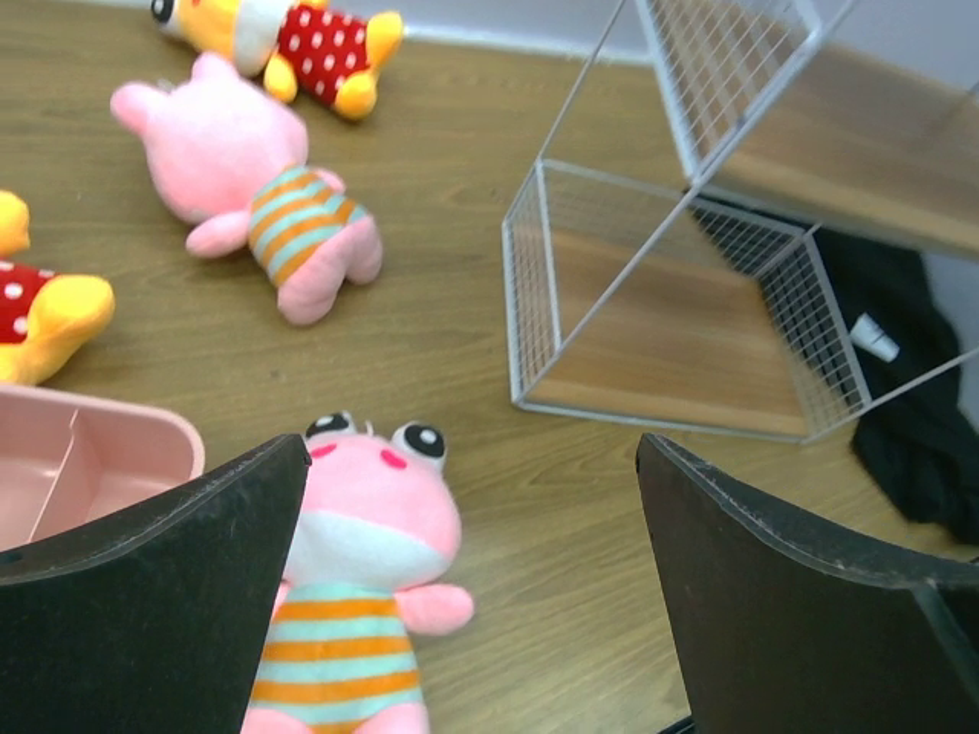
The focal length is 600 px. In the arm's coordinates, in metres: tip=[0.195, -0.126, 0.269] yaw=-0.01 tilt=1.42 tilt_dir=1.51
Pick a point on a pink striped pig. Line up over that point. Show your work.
Pink striped pig: at (360, 597)
Where the gripper would land: (357, 592)
Error right in the image: about 0.002 m
Error up in the image: about -0.002 m
Image right, in the arm's axes = (cos(yaw), sin(yaw)) = (cos(-0.01), sin(-0.01)) = (1.000, -0.010)
Image up, in the arm's axes = (-sin(yaw), cos(yaw)) = (0.010, 1.000)
Move = error right * image right + error up * image up = 0.002 * (1.000, -0.010) + (-0.002) * (0.010, 1.000) = (0.002, -0.002) m
Target = tip + move = (0.195, -0.126) + (0.002, -0.002) = (0.197, -0.128) m
Length of the move = sqrt(0.002^2 + (-0.002)^2) = 0.003 m
Lined up before moving (within 0.02 m)? 0.003 < 0.02, so yes
